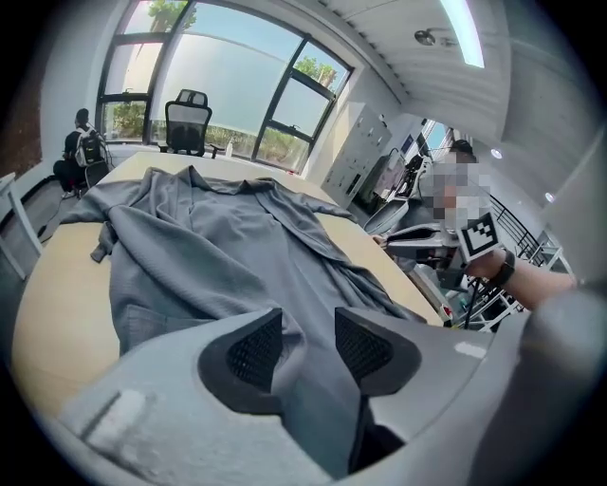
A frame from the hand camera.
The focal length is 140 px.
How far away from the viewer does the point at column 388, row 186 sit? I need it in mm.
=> 2973 millimeters
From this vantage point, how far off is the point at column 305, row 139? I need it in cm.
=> 215.9 centimeters
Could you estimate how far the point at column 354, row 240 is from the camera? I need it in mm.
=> 517 millimeters
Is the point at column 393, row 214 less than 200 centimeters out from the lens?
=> yes
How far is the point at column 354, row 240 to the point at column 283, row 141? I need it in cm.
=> 230.0 centimeters
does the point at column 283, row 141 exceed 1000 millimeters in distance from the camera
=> yes
